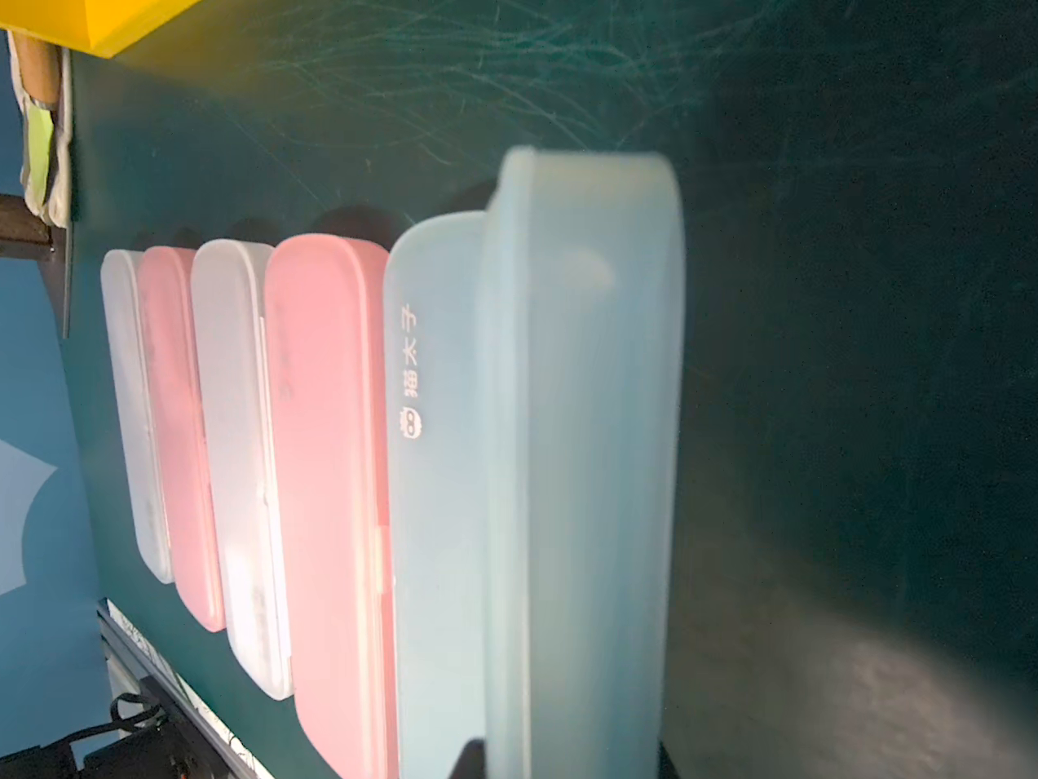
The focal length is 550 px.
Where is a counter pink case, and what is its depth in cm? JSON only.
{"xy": [324, 273], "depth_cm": 19.4}
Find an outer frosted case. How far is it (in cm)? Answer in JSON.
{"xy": [231, 263], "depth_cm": 24.6}
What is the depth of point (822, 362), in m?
0.11
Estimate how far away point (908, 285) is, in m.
0.10
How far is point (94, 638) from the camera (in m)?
0.68
